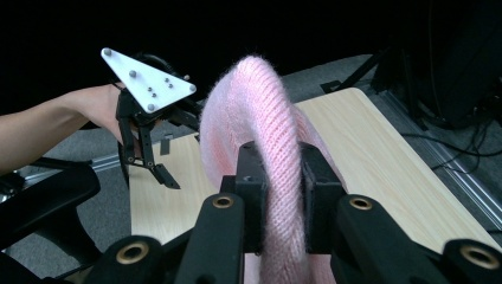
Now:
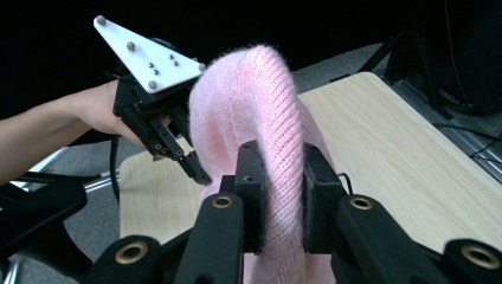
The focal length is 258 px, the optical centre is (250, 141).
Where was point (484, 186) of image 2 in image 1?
[441, 195]
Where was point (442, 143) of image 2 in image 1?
[412, 157]
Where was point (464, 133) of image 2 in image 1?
[436, 144]
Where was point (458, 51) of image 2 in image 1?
[437, 69]
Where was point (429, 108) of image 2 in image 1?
[408, 118]
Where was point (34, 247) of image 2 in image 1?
[48, 227]
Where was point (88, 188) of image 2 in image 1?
hidden
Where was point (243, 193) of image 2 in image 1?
on the gripper
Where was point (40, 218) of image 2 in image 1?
[59, 201]
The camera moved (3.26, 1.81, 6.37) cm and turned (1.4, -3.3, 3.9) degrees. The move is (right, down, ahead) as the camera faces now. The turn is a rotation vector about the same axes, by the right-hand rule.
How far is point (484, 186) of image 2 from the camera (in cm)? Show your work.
Match in image 1: (441, 195)
Lens distortion: small
With the camera's turn undone = (441, 195) rotated by (-1.4, 3.3, -3.9) degrees = (470, 190)
Shift in x = 470 - 484 = -14 px
Pixels from centre = 470 - 250 = 220 px
Depth = (focal length × move right - pixels from centre × move ahead) / shift = (258 × 3.26 - 220 × 6.37) / (-14) = (841.08 - 1401.4) / (-14) = -560.32 / (-14) = 40.0 cm
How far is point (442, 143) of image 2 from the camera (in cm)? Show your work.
Match in image 1: (412, 157)
Lens distortion: small
With the camera's turn undone = (412, 157) rotated by (-1.4, 3.3, -3.9) degrees = (435, 152)
Shift in y = 152 - 143 = 9 px, too small to triangulate
Depth ≈ 45.1 cm
